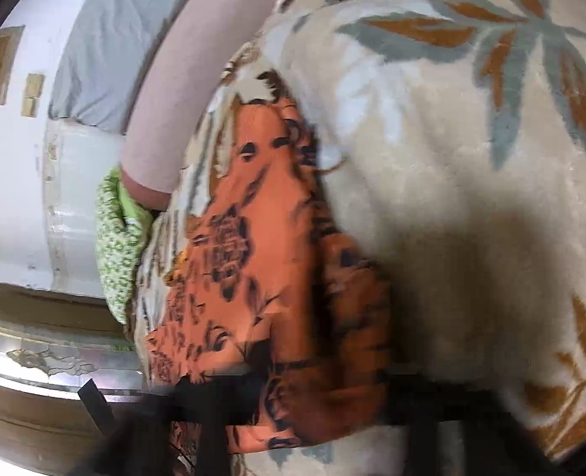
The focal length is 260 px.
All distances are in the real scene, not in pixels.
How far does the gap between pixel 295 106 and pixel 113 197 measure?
80.8cm

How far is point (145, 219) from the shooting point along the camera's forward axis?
2.256 ft

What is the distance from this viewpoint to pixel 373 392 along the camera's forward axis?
0.080 metres

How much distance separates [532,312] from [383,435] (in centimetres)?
9.0

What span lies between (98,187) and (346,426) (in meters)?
1.040

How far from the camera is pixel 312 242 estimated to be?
0.423 ft

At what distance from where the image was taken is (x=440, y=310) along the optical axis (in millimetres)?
82

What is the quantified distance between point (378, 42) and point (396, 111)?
44 millimetres

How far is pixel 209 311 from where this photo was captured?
212mm

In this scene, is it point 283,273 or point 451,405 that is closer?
point 451,405

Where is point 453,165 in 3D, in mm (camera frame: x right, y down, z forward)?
(57, -27, 77)

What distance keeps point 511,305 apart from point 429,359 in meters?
0.038

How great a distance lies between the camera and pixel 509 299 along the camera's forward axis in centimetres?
6.2

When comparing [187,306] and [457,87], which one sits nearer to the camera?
[457,87]

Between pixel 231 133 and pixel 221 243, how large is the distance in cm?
18.5

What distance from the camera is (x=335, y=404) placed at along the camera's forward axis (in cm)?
8.4

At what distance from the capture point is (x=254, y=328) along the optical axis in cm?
14.1

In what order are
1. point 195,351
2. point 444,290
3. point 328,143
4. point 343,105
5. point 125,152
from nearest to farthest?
point 444,290 → point 343,105 → point 328,143 → point 195,351 → point 125,152

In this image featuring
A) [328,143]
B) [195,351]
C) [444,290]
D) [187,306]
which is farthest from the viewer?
[187,306]

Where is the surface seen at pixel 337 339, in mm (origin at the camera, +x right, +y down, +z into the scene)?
(19, 44, 104)

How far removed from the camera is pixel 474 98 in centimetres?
7.1

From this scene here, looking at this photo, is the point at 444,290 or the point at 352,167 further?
the point at 352,167

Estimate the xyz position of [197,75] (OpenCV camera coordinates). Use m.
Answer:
(-0.223, -0.368, 0.474)
